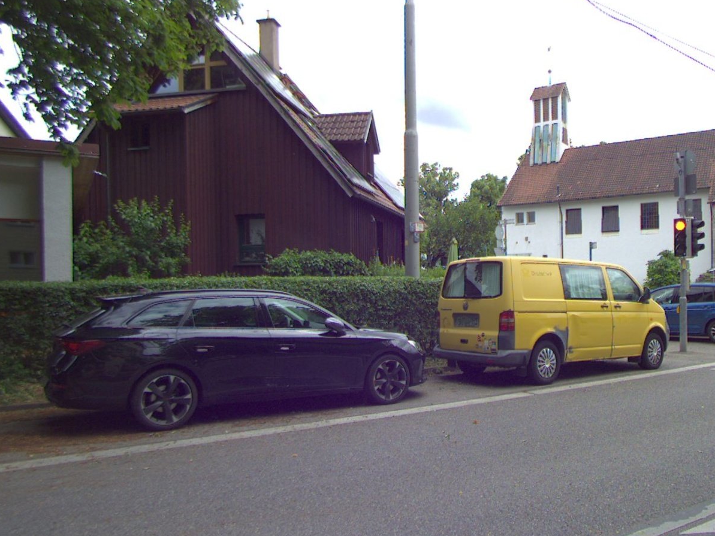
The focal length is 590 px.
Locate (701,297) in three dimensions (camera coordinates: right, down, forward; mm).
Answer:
(9470, 784, 15326)

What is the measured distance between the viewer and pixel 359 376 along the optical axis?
740 cm

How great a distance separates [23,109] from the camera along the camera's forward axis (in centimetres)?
882

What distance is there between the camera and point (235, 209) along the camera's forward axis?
56.5 feet

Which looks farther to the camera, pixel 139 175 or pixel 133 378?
pixel 139 175

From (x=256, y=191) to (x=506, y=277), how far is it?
987 cm

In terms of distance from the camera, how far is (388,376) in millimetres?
7524

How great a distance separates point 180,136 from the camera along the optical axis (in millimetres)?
16098

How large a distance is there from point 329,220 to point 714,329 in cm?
1084

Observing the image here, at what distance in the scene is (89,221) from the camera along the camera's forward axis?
60.8 feet

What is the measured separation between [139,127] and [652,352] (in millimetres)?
14086

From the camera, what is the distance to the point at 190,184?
16361 millimetres

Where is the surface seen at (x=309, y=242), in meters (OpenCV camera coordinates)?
(-1.27, -0.66, 16.40)

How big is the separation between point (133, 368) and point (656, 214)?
49.0m

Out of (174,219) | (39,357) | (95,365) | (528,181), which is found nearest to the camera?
(95,365)

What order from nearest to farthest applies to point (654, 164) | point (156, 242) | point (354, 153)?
1. point (156, 242)
2. point (354, 153)
3. point (654, 164)

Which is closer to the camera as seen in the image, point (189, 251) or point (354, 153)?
point (189, 251)

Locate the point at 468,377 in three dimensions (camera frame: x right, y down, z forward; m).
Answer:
(1.77, 1.67, 9.15)

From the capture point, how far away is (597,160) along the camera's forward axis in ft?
173

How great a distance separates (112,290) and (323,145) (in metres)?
9.85

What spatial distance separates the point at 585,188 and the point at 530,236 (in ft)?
21.6

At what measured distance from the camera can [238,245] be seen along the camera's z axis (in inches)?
682

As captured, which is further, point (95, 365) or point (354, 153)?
point (354, 153)
